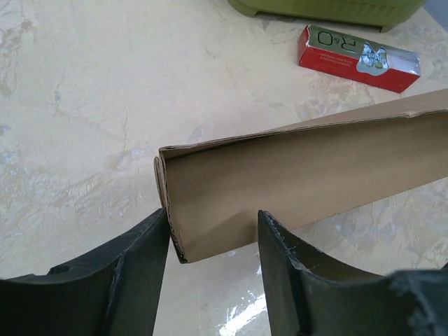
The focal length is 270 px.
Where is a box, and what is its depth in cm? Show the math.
Position in the image: (372, 63)
Opposite edges: (353, 79), (364, 40)
Size in the image = √((364 − 353)² + (79 − 40)²) = 41 px
True size ≈ 6.0 cm
Distance = focal length × true size ÷ size in the image = 270 × 6.0 ÷ 41 = 39.5 cm
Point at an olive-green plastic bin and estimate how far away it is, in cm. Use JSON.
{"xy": [385, 14], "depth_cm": 44.3}
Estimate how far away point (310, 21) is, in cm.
47.2
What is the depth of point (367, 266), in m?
0.347
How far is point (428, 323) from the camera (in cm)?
3.0
